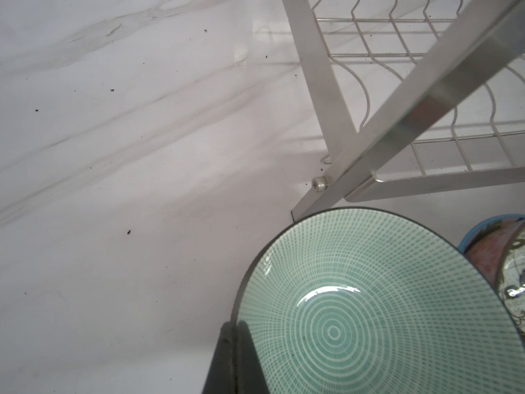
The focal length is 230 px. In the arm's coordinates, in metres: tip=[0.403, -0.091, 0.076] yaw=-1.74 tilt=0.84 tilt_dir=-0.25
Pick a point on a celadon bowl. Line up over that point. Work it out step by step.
Celadon bowl: pixel (374, 325)
Spot straight below the gripper: (224, 323)
Gap right in the image ≈ 0.078 m
Gap up in the image ≈ 0.001 m
Image right, in the arm's axes = (cos(yaw), sin(yaw)) = (cos(-1.74), sin(-1.74)) = (-0.168, -0.986)
Image up, in the arm's axes = (-sin(yaw), cos(yaw)) = (0.986, -0.168)
Move = gap right × image right + gap up × image up = 0.078 × (-0.168, -0.986) + 0.001 × (0.986, -0.168) = (-0.012, -0.077) m
Goal = tip + move = (0.403, -0.091) + (-0.012, -0.077) = (0.391, -0.168) m
Distance to move = √((-0.012)² + (-0.077)²) = 0.078 m
Lined up to begin with (within 0.02 m)? 0.078 ≥ 0.02, so no
